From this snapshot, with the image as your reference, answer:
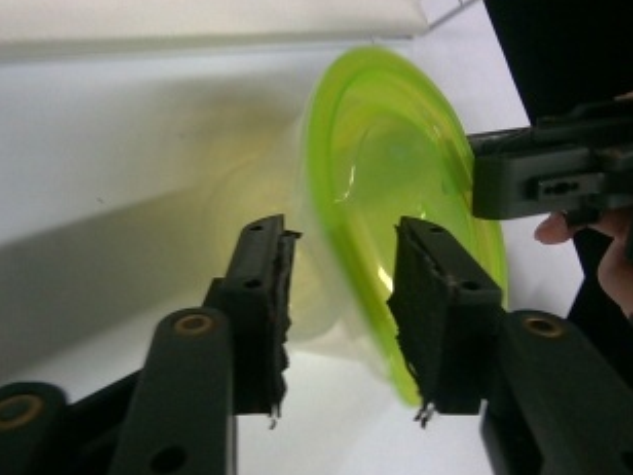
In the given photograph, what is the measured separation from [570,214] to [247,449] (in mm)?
188

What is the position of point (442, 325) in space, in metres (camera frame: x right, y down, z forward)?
(0.021, 0.015, 0.076)

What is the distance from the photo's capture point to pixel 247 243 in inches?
3.81

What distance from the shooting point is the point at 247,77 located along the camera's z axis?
184 mm

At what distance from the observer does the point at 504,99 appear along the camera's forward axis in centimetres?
40.3

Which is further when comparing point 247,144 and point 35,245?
point 247,144

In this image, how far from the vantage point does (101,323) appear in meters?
0.12

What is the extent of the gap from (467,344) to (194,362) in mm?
45

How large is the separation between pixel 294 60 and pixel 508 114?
263 mm

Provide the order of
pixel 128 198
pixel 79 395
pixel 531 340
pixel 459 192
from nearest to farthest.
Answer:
pixel 531 340 < pixel 79 395 < pixel 128 198 < pixel 459 192

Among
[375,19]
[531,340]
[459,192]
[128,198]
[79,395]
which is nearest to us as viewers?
[531,340]

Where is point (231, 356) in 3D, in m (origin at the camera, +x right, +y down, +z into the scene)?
(-0.013, 0.018, 0.066)

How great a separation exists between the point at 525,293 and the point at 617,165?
0.19 m

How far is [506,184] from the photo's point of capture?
0.17m

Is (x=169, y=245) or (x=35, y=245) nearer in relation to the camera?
(x=35, y=245)

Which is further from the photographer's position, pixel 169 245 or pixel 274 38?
pixel 274 38

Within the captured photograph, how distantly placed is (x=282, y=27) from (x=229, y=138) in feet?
0.18

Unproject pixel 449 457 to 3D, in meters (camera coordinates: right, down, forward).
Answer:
(0.065, 0.109, 0.222)

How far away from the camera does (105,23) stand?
128mm

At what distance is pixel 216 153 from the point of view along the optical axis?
0.16 metres

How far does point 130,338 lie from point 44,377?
0.078 ft

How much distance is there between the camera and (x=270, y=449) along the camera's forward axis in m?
0.15

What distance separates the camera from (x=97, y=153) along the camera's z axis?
0.13m
